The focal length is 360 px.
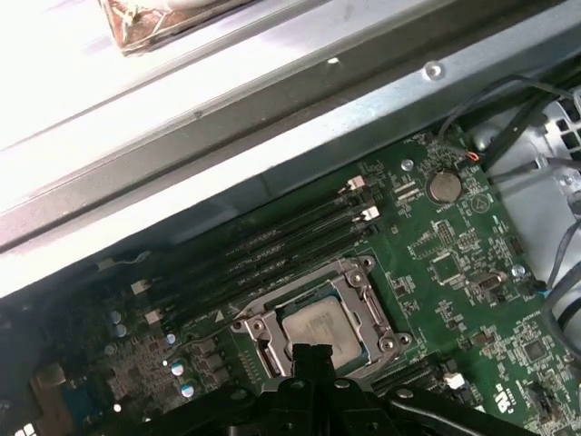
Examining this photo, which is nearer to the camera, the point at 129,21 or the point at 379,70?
the point at 379,70

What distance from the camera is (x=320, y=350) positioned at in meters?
0.14

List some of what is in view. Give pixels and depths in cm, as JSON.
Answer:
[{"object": "round silver coin battery", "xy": [444, 185], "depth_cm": 23.2}, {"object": "small square silvery-grey cpu", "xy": [320, 328], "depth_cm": 22.6}]

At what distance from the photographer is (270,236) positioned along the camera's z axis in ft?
0.77

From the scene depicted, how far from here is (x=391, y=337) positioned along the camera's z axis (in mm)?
229

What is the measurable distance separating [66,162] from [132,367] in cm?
15.5

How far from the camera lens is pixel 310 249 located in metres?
0.23

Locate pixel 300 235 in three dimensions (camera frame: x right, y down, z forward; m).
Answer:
(0.008, 0.009, 0.235)

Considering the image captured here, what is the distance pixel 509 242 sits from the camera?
23.3 cm

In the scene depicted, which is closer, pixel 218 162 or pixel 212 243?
pixel 218 162

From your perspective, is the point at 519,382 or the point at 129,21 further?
the point at 129,21

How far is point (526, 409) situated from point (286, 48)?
0.975ft

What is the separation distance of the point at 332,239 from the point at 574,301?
0.571 ft

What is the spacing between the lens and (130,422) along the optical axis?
0.23 meters

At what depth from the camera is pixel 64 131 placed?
0.864 feet

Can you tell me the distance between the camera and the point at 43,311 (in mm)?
195

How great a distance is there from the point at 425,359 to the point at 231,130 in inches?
8.24

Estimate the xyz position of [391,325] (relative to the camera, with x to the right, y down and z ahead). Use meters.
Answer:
(0.067, 0.068, 0.234)
